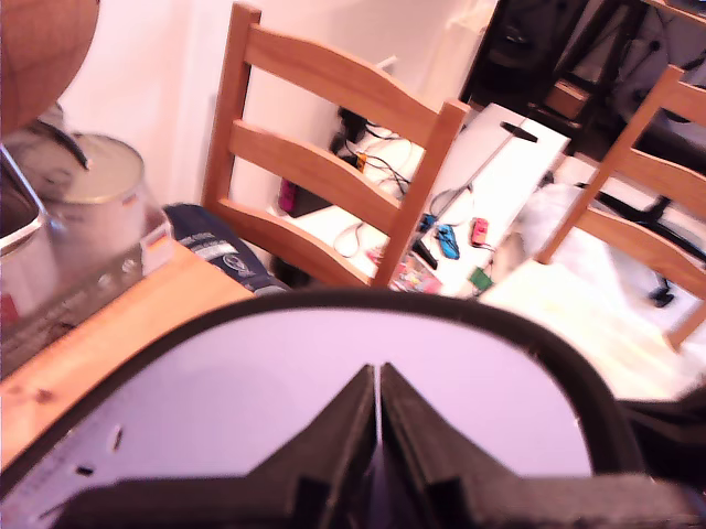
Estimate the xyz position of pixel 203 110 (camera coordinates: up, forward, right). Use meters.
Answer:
(0.281, 0.929, -0.284)

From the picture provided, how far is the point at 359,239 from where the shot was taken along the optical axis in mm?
1418

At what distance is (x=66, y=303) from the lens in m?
0.488

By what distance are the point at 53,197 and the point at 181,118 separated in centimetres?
47.4

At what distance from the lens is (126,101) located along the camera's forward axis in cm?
77.1

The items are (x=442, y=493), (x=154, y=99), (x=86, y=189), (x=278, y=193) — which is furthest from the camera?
(x=278, y=193)

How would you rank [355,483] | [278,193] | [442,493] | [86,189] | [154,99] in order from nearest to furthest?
1. [442,493]
2. [355,483]
3. [86,189]
4. [154,99]
5. [278,193]

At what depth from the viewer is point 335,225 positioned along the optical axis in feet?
4.774

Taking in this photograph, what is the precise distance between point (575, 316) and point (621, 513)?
1211 mm

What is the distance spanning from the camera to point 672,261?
1101 millimetres

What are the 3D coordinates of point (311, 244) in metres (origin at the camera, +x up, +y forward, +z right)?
(0.031, 0.867, -0.078)

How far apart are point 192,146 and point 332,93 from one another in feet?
1.195

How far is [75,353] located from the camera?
0.492m

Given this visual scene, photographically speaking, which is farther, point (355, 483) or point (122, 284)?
point (122, 284)

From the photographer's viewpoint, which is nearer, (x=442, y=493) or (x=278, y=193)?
(x=442, y=493)

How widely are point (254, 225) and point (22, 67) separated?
605mm

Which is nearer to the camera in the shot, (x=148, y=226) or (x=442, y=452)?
(x=442, y=452)

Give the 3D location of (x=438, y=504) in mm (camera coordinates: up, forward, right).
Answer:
(-32, 67, 11)

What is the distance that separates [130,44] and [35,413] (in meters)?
0.528

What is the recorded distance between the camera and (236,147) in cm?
87.1

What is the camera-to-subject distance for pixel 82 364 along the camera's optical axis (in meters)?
0.485

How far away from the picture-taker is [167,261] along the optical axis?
23.73 inches
